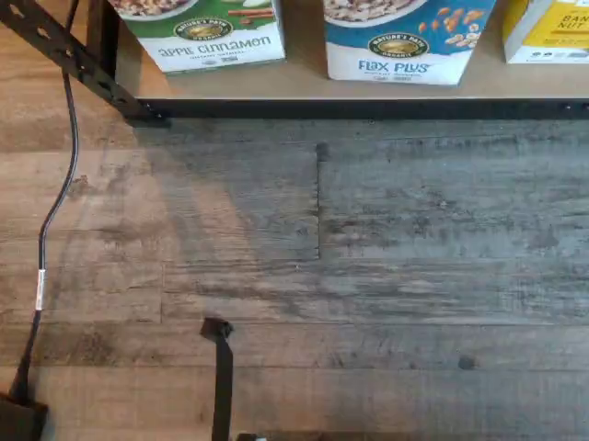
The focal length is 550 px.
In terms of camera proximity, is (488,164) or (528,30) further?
(488,164)

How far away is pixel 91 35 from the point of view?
0.520 meters

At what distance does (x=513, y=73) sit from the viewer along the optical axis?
53.8cm

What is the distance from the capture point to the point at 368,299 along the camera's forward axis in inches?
23.69

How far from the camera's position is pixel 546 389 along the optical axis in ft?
1.892

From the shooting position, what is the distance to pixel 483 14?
409 millimetres

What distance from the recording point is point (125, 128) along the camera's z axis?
647 millimetres

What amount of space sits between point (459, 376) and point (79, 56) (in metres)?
0.477

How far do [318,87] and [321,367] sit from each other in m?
0.294

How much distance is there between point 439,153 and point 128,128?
1.168 feet

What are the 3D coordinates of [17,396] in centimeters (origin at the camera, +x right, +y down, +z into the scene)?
(-31.9, 18.5, 62.4)

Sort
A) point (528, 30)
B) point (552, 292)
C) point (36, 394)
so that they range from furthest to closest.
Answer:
point (36, 394) > point (552, 292) > point (528, 30)

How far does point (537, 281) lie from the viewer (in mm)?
588

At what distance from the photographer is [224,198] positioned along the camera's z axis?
628mm

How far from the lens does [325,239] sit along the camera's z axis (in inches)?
24.09

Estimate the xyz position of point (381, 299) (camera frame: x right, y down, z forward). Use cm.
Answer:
(8.6, 7.5, 60.1)

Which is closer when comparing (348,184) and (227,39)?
(227,39)

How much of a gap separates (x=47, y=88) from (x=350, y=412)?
0.510m

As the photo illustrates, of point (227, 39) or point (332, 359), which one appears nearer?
point (227, 39)

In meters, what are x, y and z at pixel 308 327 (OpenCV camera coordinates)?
(0.007, 0.106, 0.606)

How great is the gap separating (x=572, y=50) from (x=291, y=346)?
399 mm

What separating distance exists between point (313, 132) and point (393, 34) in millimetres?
195

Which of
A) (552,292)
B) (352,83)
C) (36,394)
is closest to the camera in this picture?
(352,83)
